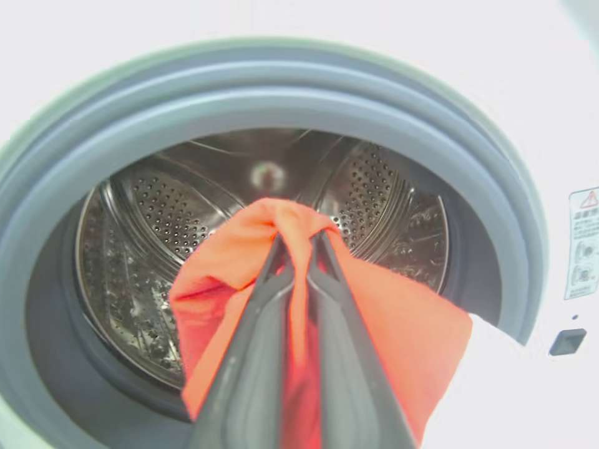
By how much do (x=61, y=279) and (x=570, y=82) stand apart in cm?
31.1

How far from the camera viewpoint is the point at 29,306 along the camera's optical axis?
6.56 inches

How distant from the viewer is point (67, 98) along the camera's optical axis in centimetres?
12.1

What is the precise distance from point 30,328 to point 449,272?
293mm

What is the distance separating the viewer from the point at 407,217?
0.562 m

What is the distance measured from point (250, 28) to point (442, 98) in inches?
3.36

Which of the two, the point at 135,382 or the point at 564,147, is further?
the point at 135,382

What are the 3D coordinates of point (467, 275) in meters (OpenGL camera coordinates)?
(0.127, -0.039, -0.231)

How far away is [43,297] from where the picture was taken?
179 millimetres

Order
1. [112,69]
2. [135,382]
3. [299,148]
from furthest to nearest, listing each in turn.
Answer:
1. [299,148]
2. [135,382]
3. [112,69]

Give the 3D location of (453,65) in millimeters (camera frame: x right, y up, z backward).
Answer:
(65, 67, -125)

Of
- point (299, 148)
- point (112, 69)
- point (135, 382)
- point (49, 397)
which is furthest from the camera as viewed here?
point (299, 148)

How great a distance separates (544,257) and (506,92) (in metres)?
0.105

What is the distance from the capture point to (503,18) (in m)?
0.117

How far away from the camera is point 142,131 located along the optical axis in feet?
0.415

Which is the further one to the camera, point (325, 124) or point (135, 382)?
point (135, 382)

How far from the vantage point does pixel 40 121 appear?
0.124m

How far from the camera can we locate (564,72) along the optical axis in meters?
0.128

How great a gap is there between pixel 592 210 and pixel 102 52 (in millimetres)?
252

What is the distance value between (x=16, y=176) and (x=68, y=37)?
6.4cm

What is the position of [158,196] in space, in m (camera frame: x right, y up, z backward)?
(-0.249, 0.050, -0.550)

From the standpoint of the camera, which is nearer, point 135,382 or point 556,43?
point 556,43

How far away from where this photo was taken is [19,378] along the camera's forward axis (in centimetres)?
18.0
